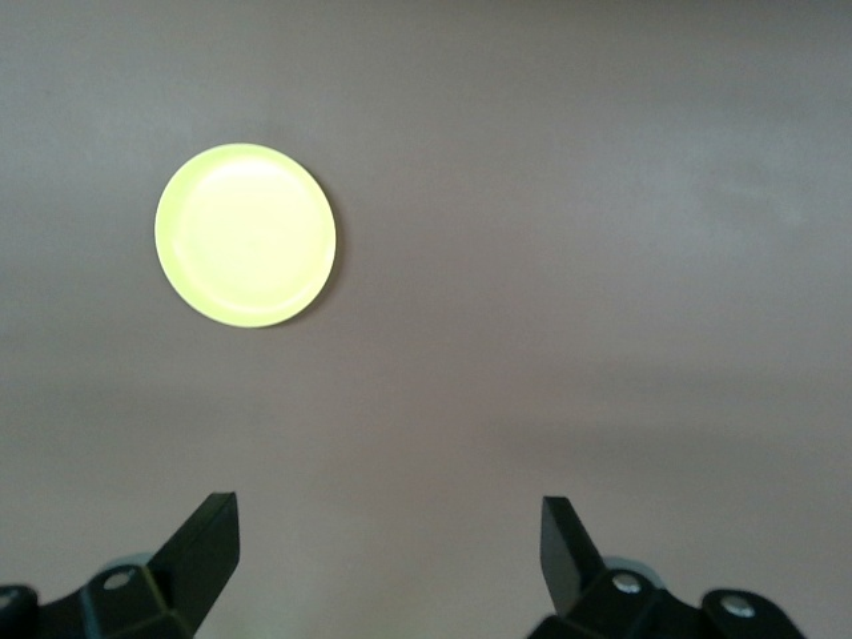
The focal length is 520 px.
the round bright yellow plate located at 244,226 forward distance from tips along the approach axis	38.9 cm
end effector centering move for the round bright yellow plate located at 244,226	17.8 cm left, 11.4 cm up
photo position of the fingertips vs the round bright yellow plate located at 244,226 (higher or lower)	lower
